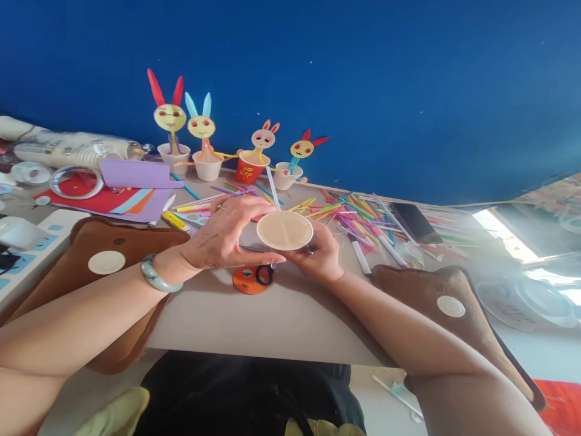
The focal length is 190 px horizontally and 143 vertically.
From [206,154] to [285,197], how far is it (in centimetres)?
23.3

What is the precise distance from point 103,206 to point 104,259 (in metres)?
0.185

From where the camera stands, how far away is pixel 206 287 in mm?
282

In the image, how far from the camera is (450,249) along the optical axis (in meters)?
0.556

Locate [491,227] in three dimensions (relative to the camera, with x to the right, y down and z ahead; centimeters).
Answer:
(59.5, 3.9, 72.5)

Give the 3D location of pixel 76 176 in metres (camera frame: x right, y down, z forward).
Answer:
(-0.420, -0.109, 0.305)

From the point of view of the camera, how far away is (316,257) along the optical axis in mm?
291

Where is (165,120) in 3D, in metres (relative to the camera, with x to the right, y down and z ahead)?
(-0.233, -0.245, 0.322)

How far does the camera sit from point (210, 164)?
41.7 centimetres

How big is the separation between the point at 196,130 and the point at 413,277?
55.2 cm

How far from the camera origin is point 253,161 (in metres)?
0.439

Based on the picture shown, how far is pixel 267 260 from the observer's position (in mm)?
223

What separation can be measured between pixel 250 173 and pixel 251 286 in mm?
328

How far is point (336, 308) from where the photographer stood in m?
0.342

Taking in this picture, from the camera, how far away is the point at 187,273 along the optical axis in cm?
21.7

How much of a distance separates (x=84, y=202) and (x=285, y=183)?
0.433 m

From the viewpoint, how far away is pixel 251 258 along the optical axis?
0.220m
